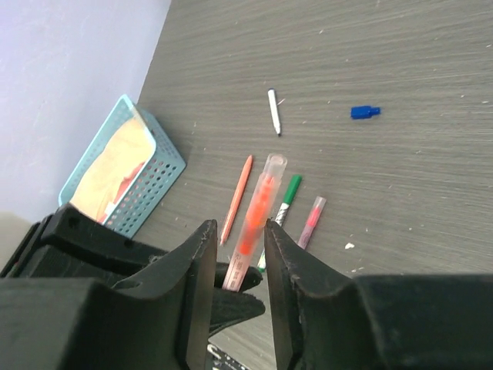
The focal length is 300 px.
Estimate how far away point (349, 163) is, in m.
0.378
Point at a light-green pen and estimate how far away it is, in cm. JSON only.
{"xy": [295, 181], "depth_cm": 40.7}
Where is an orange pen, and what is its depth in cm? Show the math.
Position in the image: (245, 173)
Edges: (221, 244), (251, 155)
Span in the image = sqrt((251 - 221)**2 + (244 - 155)**2) = 94 px
True span ~ 14.5 cm
Distance = focal length * true span / span in the image = 300 * 14.5 / 94 = 46.3 cm
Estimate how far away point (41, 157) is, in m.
0.663
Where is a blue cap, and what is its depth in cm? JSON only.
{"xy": [362, 112], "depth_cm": 37.1}
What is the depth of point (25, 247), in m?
0.161
